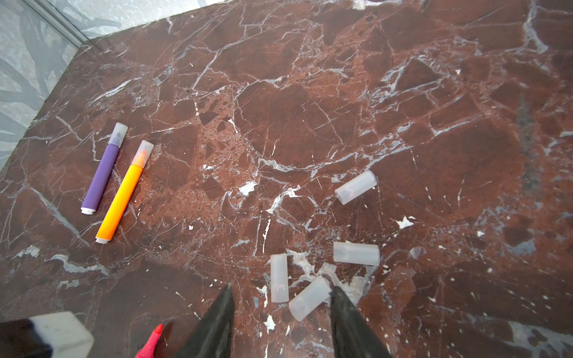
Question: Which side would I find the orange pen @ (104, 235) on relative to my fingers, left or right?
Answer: left

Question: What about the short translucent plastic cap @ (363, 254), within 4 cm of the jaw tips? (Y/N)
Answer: N

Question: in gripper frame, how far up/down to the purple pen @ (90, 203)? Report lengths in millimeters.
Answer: down by 61 mm

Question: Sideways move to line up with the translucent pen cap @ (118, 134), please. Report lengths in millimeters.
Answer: left by 257 mm

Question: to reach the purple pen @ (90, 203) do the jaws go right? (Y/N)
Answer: N

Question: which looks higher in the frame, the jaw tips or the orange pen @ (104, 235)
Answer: the orange pen @ (104, 235)

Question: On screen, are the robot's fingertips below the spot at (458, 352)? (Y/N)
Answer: N

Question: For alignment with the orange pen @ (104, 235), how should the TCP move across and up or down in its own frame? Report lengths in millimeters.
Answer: left by 217 mm, down by 79 mm

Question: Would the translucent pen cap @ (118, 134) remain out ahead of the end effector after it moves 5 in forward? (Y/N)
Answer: Y

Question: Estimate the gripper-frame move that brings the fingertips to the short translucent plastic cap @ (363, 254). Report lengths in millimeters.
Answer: right by 66 mm, down by 35 mm, forward by 59 mm

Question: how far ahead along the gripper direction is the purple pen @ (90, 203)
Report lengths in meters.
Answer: about 0.168 m

